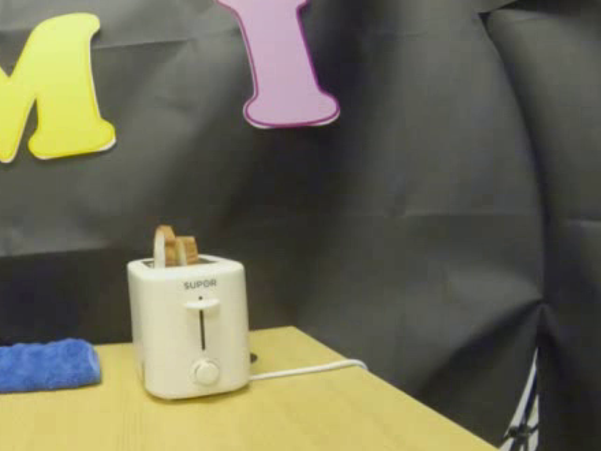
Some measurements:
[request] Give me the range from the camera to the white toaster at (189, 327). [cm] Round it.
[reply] approximately 43 cm
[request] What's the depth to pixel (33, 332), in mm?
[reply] approximately 587 mm
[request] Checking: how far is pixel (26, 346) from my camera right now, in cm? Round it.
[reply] approximately 54 cm
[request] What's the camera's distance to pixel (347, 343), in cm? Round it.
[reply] approximately 71 cm
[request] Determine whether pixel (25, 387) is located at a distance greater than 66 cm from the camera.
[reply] no
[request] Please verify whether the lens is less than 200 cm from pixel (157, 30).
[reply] yes
